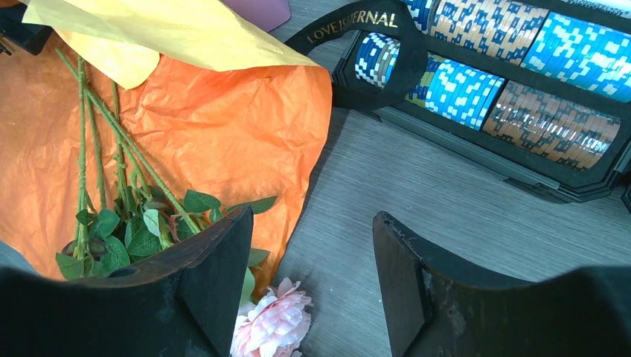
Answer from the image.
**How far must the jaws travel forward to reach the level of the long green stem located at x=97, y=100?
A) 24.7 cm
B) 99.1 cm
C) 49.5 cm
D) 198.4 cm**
A) 24.7 cm

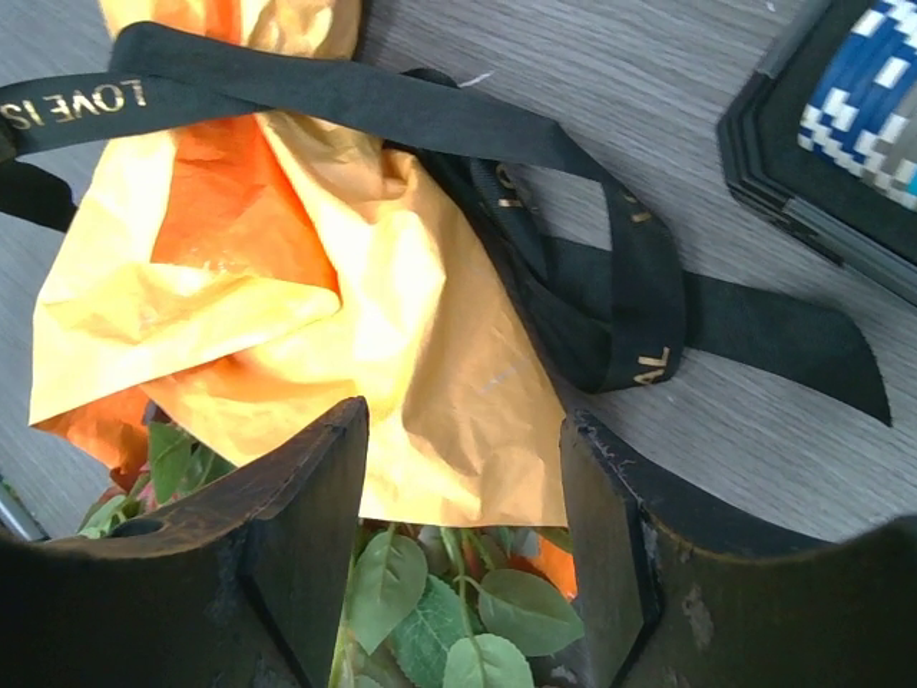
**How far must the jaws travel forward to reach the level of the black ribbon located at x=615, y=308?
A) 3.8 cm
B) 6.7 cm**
B) 6.7 cm

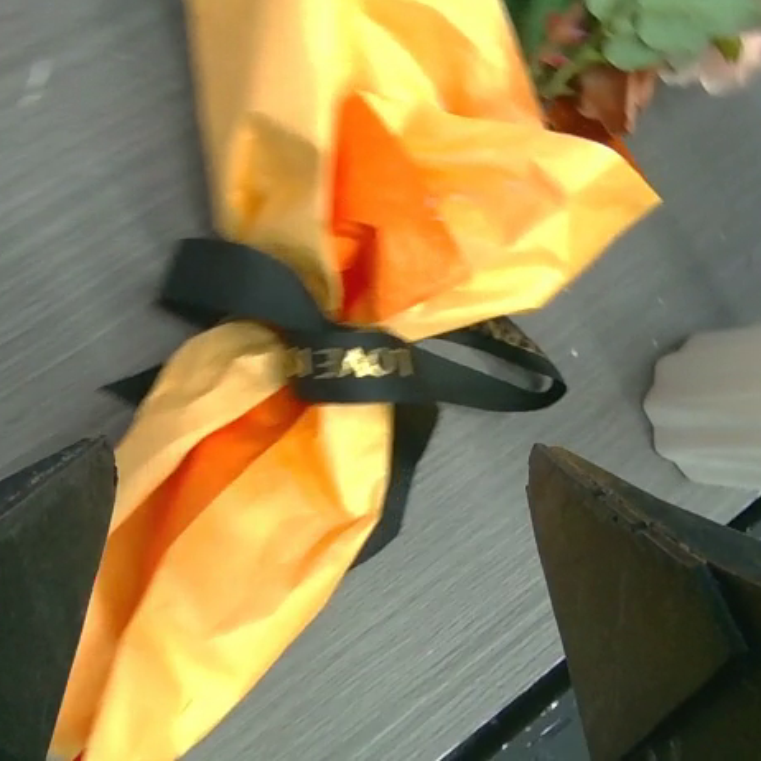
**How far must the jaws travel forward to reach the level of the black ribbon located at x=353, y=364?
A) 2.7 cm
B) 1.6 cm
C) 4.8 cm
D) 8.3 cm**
D) 8.3 cm

